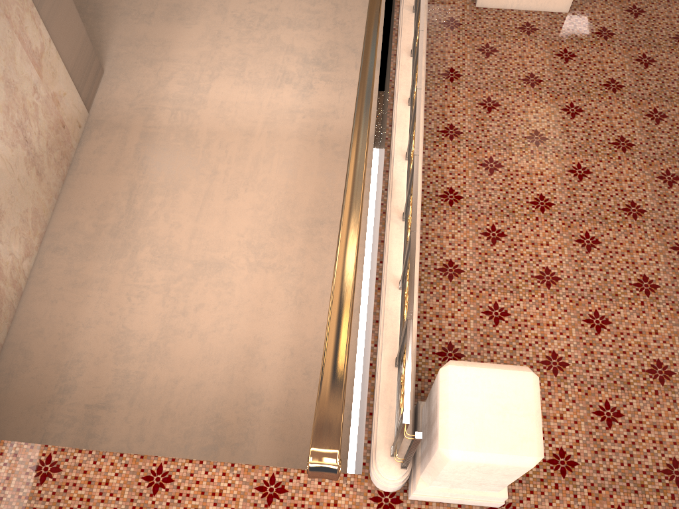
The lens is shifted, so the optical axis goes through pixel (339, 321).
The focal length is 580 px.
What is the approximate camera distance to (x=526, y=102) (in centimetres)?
404

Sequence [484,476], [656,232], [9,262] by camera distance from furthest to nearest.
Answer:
[9,262]
[656,232]
[484,476]

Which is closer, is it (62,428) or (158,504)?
(158,504)

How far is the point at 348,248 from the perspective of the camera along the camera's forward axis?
9.56 feet

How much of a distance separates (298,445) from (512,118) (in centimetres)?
369

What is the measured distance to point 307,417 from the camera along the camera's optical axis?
6.12 m

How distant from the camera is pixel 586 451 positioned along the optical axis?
9.75ft

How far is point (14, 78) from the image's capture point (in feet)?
20.6

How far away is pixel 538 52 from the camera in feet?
14.0

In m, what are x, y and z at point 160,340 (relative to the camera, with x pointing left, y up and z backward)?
(1.99, -0.21, -6.49)

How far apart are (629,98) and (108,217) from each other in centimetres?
581

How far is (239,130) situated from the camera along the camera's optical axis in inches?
310

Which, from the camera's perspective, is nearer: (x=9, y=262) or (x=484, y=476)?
(x=484, y=476)

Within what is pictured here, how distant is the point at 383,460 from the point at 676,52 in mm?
3793

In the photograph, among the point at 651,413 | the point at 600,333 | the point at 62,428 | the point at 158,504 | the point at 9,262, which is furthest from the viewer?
the point at 9,262

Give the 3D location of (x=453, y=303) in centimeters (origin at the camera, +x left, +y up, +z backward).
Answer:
(-65, 10, -334)

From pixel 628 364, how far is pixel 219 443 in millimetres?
4091

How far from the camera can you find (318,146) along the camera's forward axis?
7.73m

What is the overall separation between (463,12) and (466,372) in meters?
3.37

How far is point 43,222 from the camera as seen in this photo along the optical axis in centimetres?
706

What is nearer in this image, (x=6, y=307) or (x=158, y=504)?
(x=158, y=504)

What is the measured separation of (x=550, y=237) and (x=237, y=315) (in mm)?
3964

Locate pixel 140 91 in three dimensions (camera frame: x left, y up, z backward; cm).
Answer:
(279, 322, -817)
